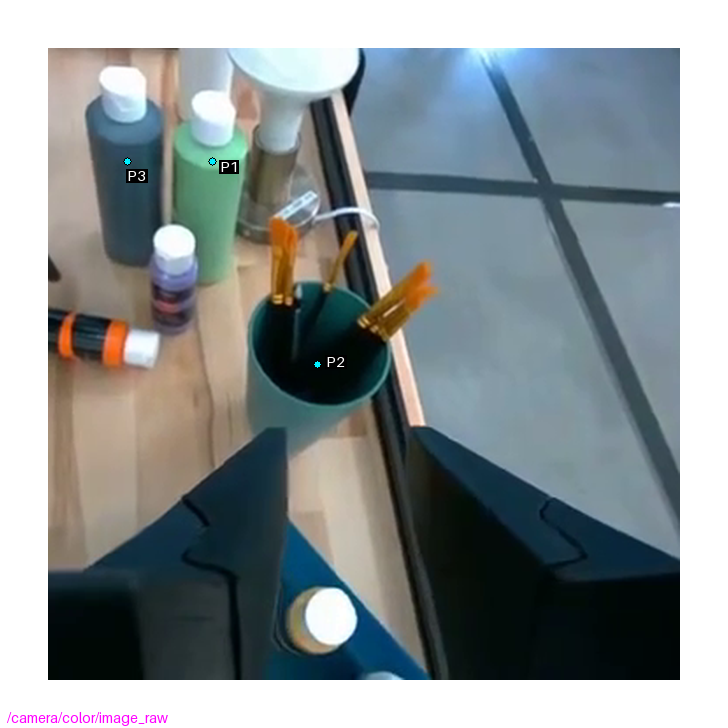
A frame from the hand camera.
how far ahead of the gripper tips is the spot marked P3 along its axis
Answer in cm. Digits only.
30.7
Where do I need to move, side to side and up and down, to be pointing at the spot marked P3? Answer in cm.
12.9 to the left; 4.6 up
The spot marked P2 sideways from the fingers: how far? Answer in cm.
0.2 to the left
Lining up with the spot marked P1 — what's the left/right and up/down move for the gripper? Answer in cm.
7.1 to the left; 4.6 up
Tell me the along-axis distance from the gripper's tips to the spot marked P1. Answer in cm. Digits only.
29.3
